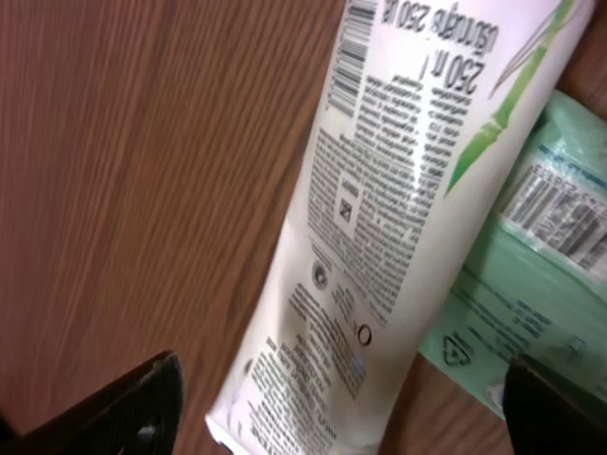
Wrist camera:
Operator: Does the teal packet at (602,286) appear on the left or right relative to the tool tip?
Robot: Right.
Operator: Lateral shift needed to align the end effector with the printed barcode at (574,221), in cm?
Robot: 5.8 cm to the right.
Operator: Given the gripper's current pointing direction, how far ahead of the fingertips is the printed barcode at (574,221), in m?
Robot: 0.021 m.
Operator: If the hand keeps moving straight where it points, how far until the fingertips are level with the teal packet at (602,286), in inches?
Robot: 0.6 in.
